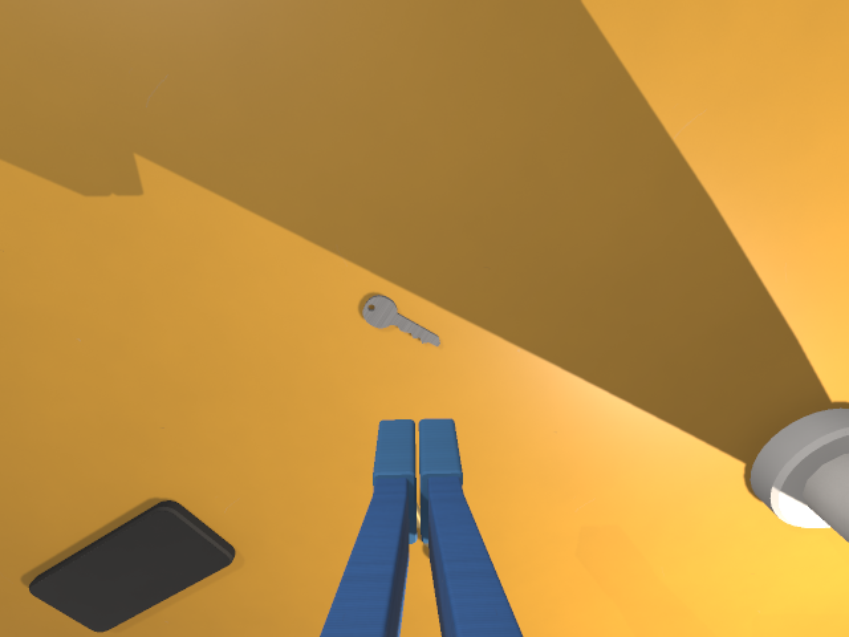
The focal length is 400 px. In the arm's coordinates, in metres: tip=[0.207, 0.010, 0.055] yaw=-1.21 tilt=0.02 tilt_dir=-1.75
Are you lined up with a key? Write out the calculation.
Key: pixel (390, 317)
Spot straight below the gripper: (411, 310)
Error right in the image ≈ -0.012 m
Error up in the image ≈ -0.003 m
Image right, in the arm's axes = (cos(yaw), sin(yaw)) = (cos(-1.21), sin(-1.21)) = (0.353, -0.936)
Image up, in the arm's axes = (-sin(yaw), cos(yaw)) = (0.936, 0.353)
Move = error right × image right + error up × image up = -0.012 × (0.353, -0.936) + (-0.003) × (0.936, 0.353) = (-0.007, 0.010) m
New position = tip + move = (0.207, 0.010) + (-0.007, 0.010) = (0.200, 0.020) m
Length of the move = √((-0.007)² + 0.010²) = 0.012 m
Lined up (within 0.02 m)? 0.012 < 0.02, so yes
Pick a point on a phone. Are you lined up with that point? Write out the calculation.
Phone: pixel (134, 567)
Spot straight below the gripper: (411, 310)
Error right in the image ≈ -0.199 m
Error up in the image ≈ -0.186 m
Image right, in the arm's axes = (cos(yaw), sin(yaw)) = (cos(-1.21), sin(-1.21)) = (0.353, -0.936)
Image up, in the arm's axes = (-sin(yaw), cos(yaw)) = (0.936, 0.353)
Move = error right × image right + error up × image up = -0.199 × (0.353, -0.936) + (-0.186) × (0.936, 0.353) = (-0.244, 0.121) m
New position = tip + move = (0.207, 0.010) + (-0.244, 0.121) = (-0.037, 0.131) m
Length of the move = √((-0.244)² + 0.121²) = 0.272 m
Lined up (within 0.02 m)? 0.272 ≥ 0.02, so no
